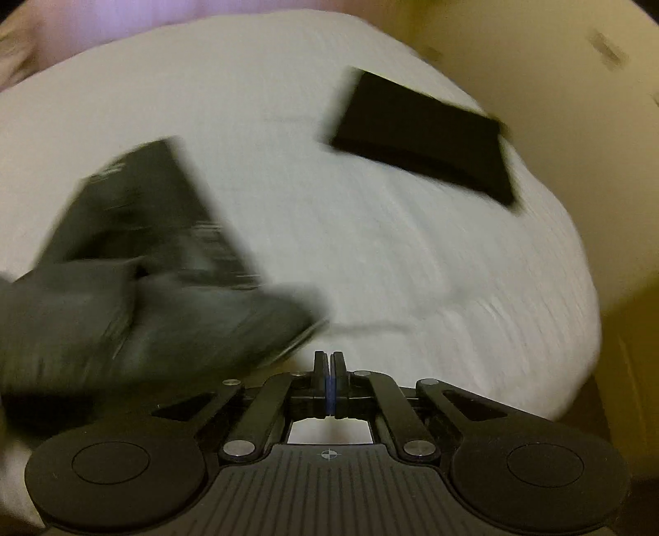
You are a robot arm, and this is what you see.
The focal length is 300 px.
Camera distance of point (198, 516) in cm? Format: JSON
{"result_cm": 3.9}
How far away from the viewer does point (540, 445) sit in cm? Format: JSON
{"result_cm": 5.2}
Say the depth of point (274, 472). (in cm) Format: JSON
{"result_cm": 5.3}
